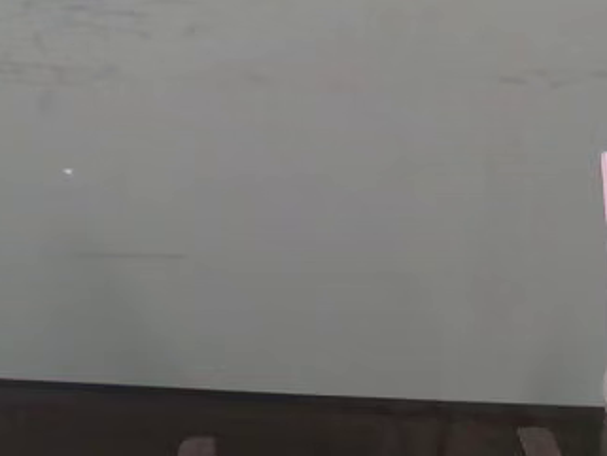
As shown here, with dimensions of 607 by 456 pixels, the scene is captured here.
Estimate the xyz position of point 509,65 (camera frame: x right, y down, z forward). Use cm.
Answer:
(18.2, -14.4, 64.7)

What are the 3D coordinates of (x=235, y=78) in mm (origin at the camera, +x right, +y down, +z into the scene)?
(-62, -137, 678)

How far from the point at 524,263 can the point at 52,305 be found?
479 millimetres

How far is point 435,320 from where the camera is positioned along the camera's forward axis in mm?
735

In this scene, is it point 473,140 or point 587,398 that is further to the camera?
point 587,398

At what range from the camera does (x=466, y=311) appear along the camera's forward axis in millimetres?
729

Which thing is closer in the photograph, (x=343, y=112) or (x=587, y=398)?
(x=343, y=112)

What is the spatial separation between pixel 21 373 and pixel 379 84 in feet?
1.615

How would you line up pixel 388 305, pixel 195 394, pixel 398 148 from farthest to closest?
pixel 388 305
pixel 398 148
pixel 195 394

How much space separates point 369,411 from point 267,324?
32.1 cm

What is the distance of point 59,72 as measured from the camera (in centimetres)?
69.5

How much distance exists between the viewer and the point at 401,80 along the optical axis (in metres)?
0.661

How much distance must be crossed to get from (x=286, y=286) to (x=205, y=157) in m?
0.150

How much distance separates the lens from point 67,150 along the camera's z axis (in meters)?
0.720

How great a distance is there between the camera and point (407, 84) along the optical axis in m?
0.662

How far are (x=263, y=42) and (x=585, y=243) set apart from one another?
35.2 centimetres

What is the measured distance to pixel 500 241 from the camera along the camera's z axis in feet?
2.299

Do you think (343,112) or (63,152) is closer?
(343,112)

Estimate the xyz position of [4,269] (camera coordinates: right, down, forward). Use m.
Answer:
(-0.306, 0.042, 0.772)

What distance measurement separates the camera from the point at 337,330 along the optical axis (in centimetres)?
75.1

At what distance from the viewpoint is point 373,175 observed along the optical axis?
2.274ft

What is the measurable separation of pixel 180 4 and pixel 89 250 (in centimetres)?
26.3

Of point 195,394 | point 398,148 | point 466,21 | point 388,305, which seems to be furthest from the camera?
point 388,305
